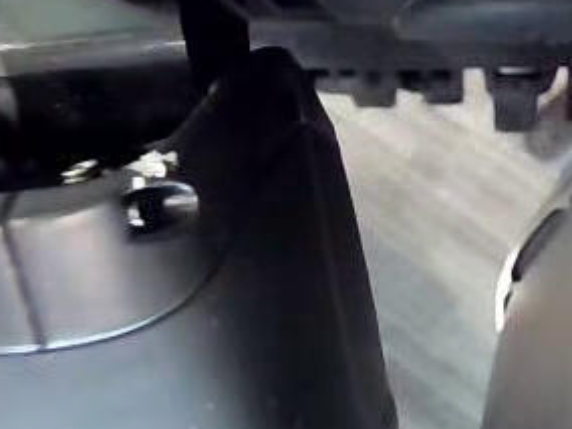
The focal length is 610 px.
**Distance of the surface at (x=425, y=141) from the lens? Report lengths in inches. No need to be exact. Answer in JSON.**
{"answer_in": 26}

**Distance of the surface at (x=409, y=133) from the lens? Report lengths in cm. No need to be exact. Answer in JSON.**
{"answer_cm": 66}

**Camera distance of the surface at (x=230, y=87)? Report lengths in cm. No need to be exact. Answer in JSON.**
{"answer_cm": 6}

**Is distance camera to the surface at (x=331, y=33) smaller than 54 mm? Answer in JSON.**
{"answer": false}

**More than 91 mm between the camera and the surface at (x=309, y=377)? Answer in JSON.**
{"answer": false}

